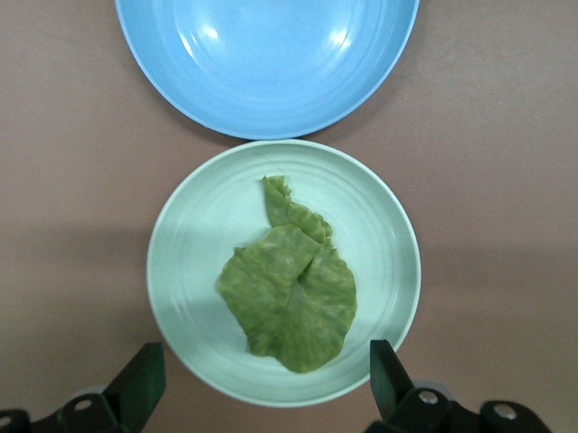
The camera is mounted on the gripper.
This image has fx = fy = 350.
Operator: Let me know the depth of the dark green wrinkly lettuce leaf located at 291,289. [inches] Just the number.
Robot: 10.1
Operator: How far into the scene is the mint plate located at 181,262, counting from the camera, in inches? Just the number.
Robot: 10.4
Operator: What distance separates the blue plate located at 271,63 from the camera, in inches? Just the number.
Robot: 9.7
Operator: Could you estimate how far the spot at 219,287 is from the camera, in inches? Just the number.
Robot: 10.5
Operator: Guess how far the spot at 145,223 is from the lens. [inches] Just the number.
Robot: 10.9
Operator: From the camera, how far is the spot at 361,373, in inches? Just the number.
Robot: 10.3
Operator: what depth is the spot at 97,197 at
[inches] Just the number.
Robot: 10.8
